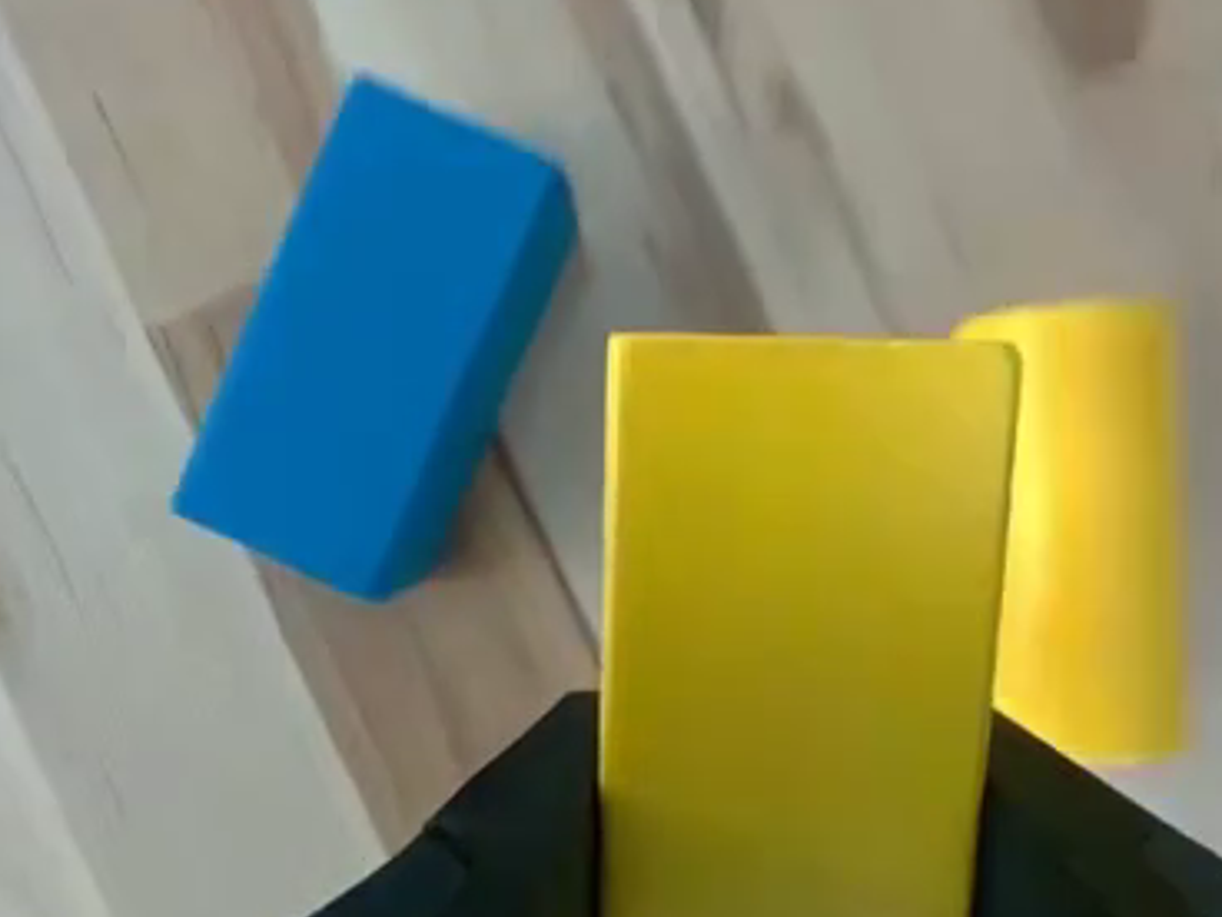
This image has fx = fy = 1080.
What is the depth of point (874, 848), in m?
0.081
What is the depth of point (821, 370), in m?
0.076
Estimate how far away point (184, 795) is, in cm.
16.4
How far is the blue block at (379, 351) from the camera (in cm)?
13.4
